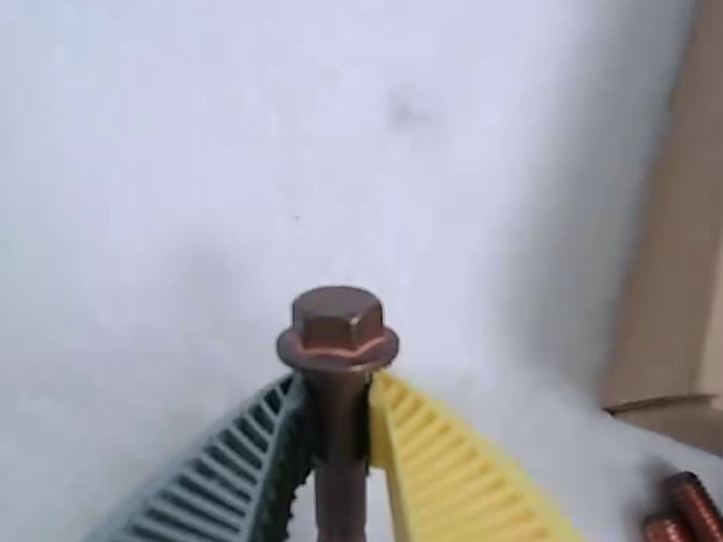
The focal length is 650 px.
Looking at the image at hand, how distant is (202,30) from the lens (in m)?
0.178

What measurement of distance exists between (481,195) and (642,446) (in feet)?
0.246

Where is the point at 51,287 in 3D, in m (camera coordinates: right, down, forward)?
(-0.075, 0.004, 0.159)

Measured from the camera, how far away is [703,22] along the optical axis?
0.179 meters

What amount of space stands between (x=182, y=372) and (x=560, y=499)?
0.096m

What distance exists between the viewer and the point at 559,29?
188 millimetres

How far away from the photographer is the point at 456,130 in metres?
0.178

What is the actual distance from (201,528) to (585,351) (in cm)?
11.2

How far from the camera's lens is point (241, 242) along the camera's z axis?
0.165m

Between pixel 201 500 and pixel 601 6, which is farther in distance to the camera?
pixel 601 6

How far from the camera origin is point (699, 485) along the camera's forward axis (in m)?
0.152

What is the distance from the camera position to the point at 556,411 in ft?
0.529

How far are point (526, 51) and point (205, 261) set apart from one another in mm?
107

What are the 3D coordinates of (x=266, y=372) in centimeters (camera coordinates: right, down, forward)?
(-2.3, 2.5, 15.8)

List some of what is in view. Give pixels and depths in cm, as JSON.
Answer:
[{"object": "copper bolt", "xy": [338, 346], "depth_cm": 11.0}]

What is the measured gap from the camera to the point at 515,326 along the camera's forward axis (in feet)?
0.544

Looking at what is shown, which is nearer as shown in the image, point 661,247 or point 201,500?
point 201,500
